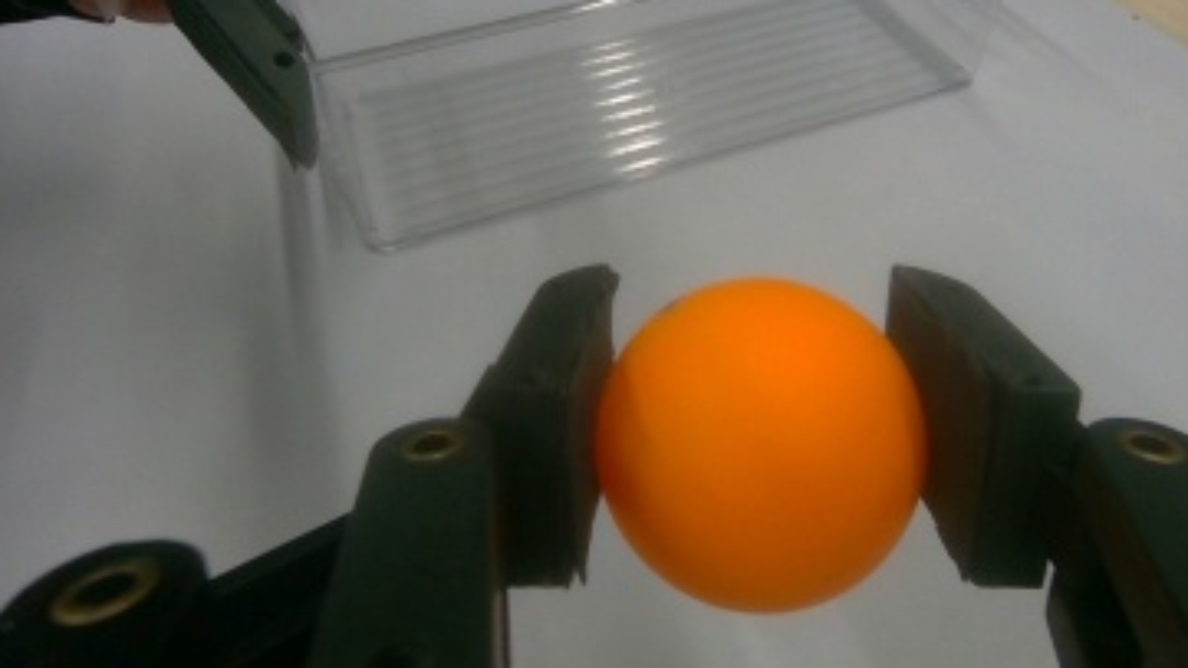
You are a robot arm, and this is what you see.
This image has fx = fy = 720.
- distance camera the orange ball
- Approximately 62 mm.
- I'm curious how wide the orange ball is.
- Approximately 34 mm.
